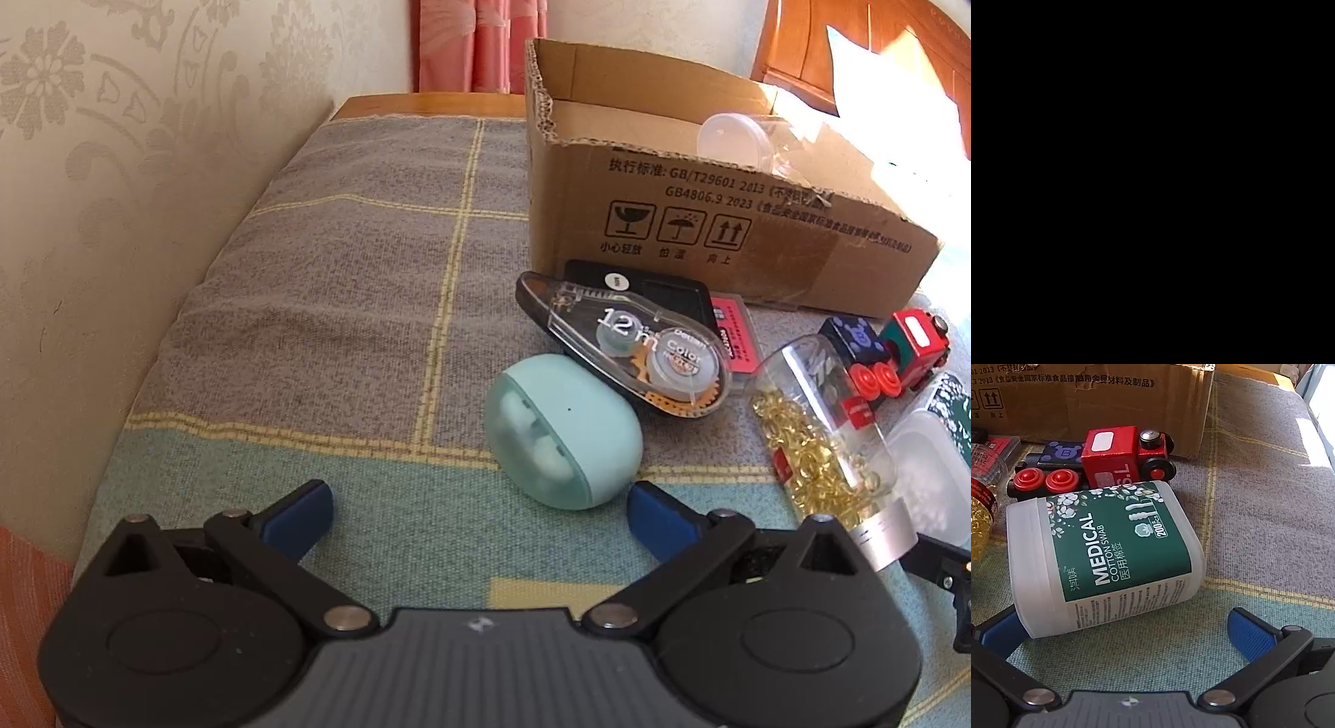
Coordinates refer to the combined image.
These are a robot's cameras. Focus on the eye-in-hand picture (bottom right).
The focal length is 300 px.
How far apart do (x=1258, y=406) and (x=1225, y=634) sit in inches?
10.56

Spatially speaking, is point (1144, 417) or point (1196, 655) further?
point (1144, 417)

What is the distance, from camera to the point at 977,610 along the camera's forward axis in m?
0.147

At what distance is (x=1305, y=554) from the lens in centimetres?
18.9

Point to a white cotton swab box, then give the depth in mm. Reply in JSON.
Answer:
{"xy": [1107, 555], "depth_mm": 125}

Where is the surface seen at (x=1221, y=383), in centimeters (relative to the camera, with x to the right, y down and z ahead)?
(8.8, -20.0, 33.4)

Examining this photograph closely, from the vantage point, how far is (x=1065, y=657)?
139mm

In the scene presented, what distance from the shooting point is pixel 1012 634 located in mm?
115

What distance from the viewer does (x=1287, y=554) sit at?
0.617 feet

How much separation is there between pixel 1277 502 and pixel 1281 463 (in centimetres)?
5.7

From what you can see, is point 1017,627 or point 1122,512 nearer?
point 1017,627

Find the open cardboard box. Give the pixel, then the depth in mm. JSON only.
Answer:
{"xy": [1066, 392], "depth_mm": 188}

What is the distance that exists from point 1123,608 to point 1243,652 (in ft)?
0.185

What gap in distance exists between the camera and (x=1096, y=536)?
0.428ft

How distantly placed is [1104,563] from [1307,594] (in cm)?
12.8

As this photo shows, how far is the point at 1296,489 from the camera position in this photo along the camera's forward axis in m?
0.226

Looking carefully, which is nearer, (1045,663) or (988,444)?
(1045,663)

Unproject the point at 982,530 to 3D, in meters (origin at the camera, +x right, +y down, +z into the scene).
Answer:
(-0.096, -0.008, 0.152)

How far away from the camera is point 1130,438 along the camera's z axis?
0.162m
